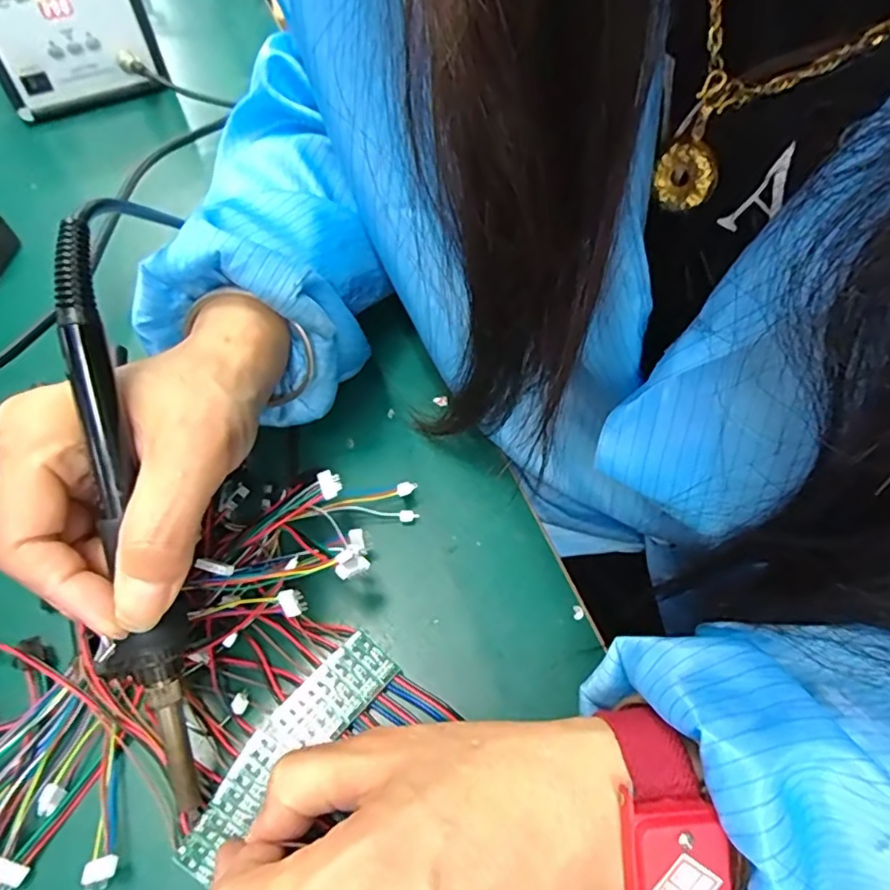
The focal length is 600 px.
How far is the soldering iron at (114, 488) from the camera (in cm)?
20.4
